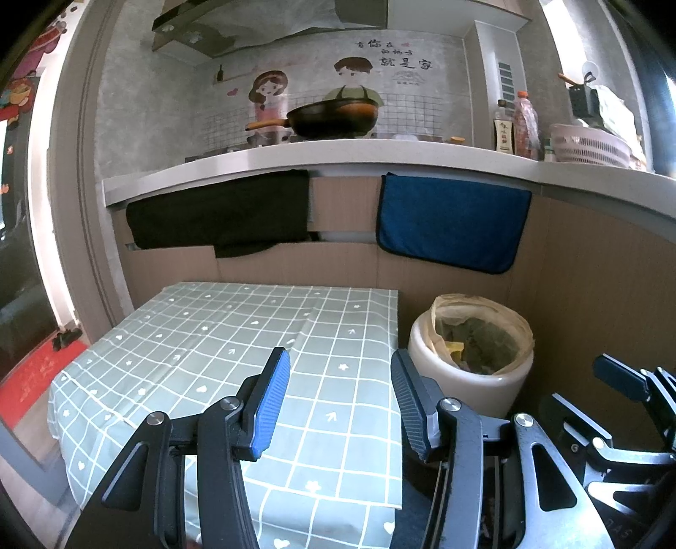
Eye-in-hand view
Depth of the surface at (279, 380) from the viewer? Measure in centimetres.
9.9 centimetres.
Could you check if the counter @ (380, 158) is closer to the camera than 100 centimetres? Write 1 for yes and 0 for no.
1
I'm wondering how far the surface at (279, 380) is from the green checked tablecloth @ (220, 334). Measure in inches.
15.8 inches.
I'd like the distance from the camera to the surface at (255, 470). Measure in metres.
0.206 metres.
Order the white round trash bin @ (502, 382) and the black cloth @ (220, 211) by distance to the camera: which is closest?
The white round trash bin.
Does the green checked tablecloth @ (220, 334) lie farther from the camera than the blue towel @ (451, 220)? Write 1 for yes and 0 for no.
0
